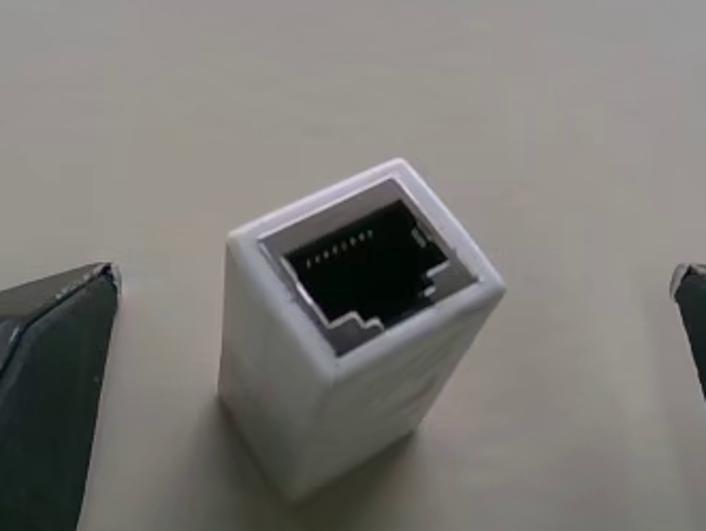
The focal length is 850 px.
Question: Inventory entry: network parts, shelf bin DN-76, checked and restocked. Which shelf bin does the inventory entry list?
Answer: The entry lists shelf bin DN-76.

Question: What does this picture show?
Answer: A white block-shaped network coupler with an open socket on top stands on a plain pale surface between two dark gripper fingers.

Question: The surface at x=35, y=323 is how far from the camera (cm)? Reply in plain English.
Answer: Depth: 7.9 cm.

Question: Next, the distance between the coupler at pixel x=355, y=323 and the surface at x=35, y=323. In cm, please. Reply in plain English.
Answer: Looks like 3.0 cm.

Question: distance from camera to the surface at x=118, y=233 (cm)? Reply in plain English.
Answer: About 11.6 cm from the camera.

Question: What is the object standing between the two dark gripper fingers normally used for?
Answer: Joining network cables

